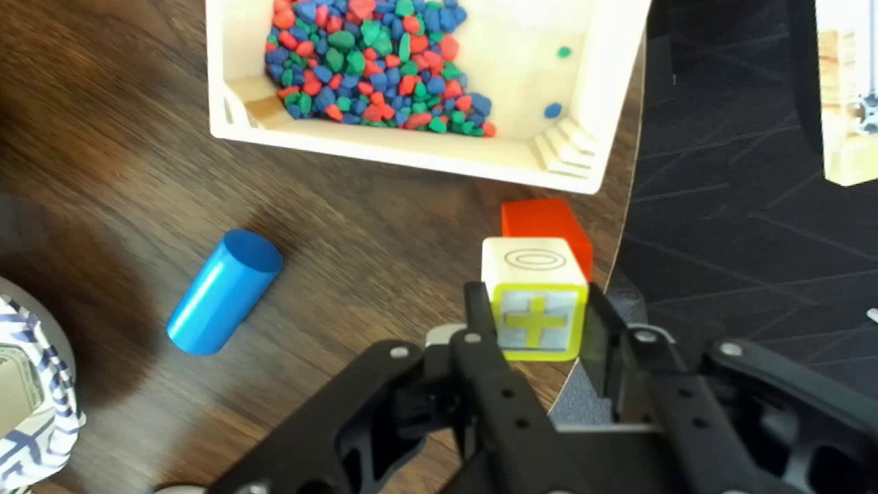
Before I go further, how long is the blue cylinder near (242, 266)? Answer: It's 66 millimeters long.
